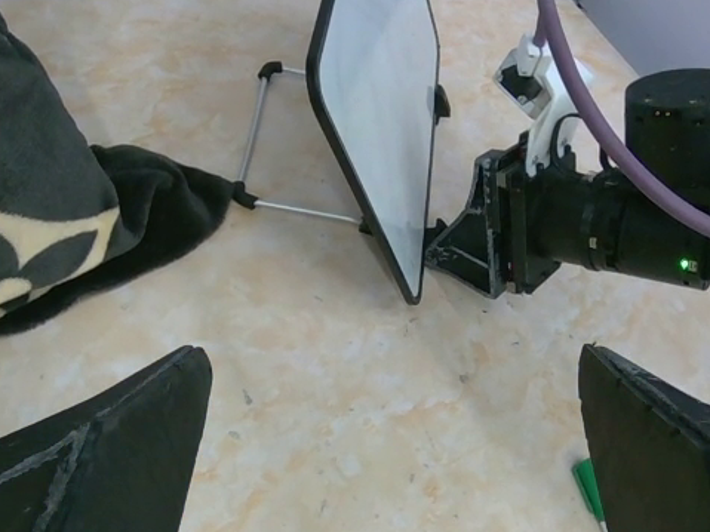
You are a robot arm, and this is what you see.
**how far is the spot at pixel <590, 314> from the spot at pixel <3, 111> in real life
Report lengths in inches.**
I'd say 17.2 inches.

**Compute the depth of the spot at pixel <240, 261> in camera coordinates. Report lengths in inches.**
Maybe 18.1 inches.

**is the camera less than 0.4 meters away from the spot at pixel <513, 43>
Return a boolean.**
False

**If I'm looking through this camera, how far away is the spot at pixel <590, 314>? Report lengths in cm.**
About 52.5 centimeters.

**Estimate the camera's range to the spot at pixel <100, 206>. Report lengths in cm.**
It's 39.5 centimeters away.

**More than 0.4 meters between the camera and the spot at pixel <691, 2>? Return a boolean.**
True

